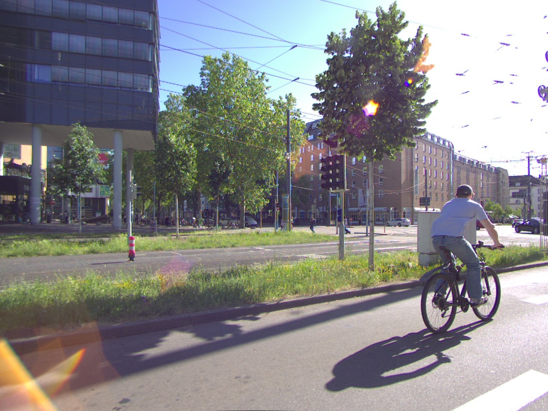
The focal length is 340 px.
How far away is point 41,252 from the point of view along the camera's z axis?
12662mm

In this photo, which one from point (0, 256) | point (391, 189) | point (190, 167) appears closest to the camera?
point (0, 256)

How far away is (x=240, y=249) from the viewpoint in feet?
48.4

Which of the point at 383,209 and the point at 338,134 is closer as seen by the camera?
the point at 338,134

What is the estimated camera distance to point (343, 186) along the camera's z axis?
10.4m

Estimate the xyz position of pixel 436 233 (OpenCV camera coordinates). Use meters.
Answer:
(1.96, 0.33, 4.19)

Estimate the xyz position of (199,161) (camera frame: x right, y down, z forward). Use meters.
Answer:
(-8.17, -4.60, 36.43)

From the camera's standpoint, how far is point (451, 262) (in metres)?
4.36

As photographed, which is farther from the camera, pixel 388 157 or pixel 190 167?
pixel 190 167

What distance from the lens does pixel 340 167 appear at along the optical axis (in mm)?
10398

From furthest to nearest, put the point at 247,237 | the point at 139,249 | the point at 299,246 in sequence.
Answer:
the point at 247,237 → the point at 299,246 → the point at 139,249

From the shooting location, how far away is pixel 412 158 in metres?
79.7

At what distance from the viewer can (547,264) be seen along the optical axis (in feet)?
33.2

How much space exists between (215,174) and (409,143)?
26.2 metres

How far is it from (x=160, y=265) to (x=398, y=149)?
7241 millimetres

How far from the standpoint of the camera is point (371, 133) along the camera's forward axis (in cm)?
793

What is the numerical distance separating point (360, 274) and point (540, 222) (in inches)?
429

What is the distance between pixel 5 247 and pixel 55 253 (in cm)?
227

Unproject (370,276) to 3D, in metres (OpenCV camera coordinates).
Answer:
(1.89, 1.34, 6.72)

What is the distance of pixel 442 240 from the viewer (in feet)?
13.7

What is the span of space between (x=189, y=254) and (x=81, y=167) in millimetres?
18071

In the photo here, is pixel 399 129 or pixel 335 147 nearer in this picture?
pixel 399 129

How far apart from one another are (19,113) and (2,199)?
501 inches
